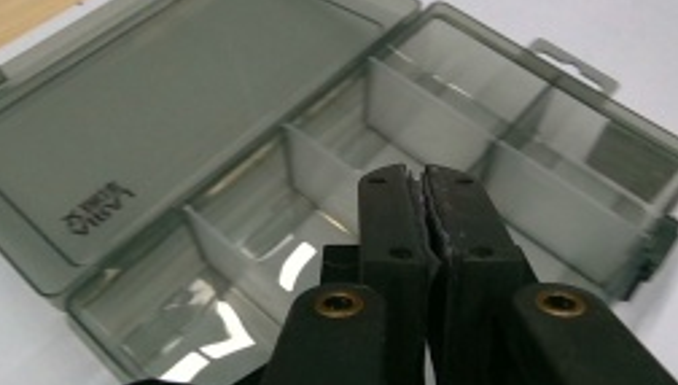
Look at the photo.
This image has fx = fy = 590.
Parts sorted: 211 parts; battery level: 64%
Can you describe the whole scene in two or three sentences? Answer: A black two-jawed gripper is in front of an open, see-through grey plastic case on a white surface. The case is split into compartments by dividers, and its lid is folded back with dark lettering on it. A bit of light brown surface shows in the top left corner.
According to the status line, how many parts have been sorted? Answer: 211 parts
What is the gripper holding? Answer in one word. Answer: Nothing
How much more remote from the camera is the box near (170,95) than the spot at pixel (246,240)? (in cm) Digits only. Answer: 4.2
What distance separates the box near (170,95) from the spot at pixel (238,313)? (in cm) Digits only. Answer: 11.5
The spot at pixel (98,354) from the spot at pixel (246,240), distance? (in cm) Digits only. Answer: 7.7
